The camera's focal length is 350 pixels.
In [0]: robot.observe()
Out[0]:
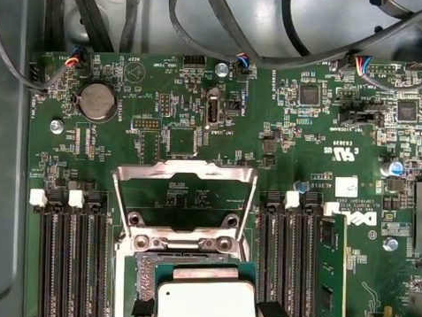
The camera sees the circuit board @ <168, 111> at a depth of 0.20 meters.
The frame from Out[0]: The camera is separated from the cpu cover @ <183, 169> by 0.20 meters.
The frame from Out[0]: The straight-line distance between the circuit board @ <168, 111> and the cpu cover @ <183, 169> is 0.04 meters.
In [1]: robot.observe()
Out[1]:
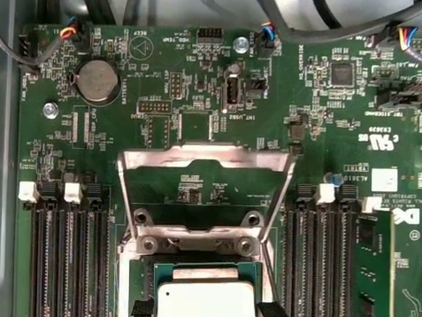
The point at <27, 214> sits 0.16 meters from the camera.
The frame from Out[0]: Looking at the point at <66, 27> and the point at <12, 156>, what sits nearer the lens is the point at <12, 156>.
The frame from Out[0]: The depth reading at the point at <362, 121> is 0.20 meters.
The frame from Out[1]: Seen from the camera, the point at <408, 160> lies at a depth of 0.18 meters.
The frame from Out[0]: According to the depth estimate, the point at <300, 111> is 0.21 meters from the camera.
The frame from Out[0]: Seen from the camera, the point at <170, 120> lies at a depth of 0.20 meters.
